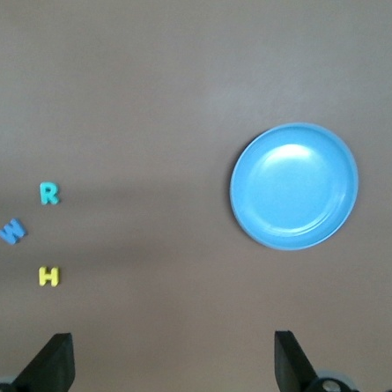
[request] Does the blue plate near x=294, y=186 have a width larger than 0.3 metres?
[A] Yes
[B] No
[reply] B
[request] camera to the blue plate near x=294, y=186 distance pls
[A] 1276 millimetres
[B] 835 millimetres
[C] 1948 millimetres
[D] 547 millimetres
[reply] D
